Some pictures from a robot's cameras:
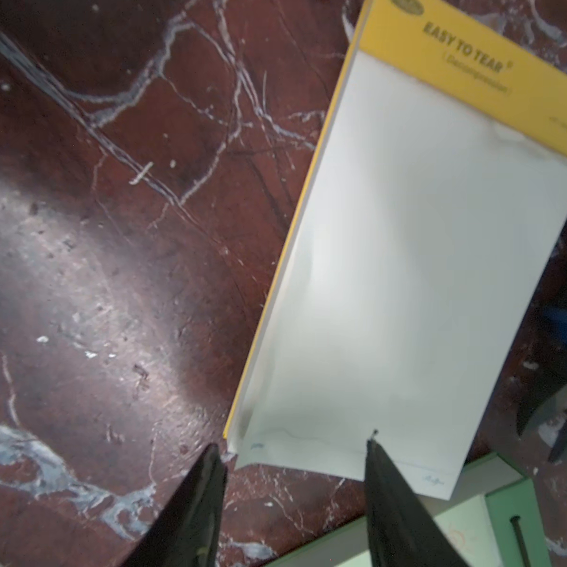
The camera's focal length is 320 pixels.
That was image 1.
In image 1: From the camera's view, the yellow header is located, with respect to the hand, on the right.
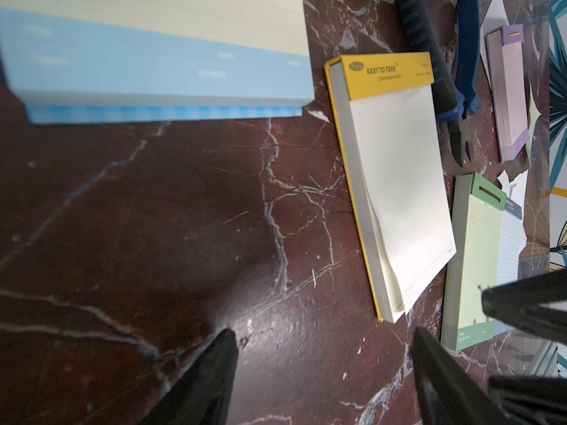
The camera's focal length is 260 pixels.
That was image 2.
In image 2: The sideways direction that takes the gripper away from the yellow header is left.
